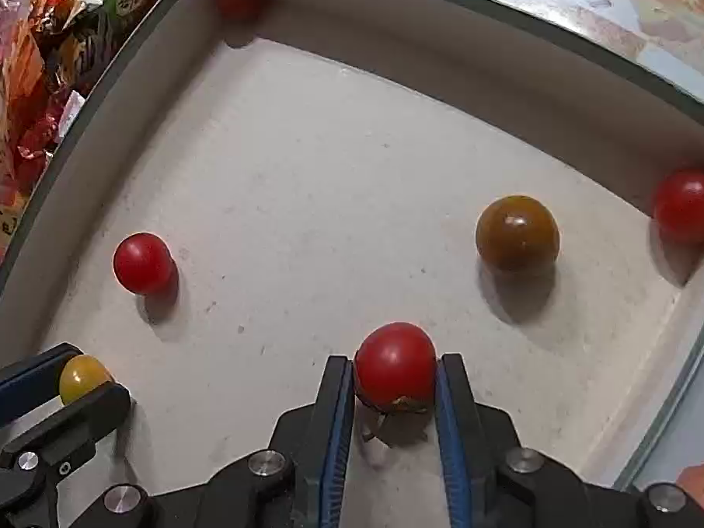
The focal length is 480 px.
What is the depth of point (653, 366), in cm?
11.3
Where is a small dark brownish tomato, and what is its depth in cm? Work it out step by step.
Position in the image: (517, 231)
Opposite edges: (475, 240), (557, 226)
Size in the image = √((557 − 475)² + (240 − 226)²) = 83 px
Physical size ≈ 2.1 cm
Depth = focal length × physical size / size in the image = 480 × 2.1 / 83 = 12.1 cm
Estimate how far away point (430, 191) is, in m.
0.144
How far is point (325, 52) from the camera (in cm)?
16.6
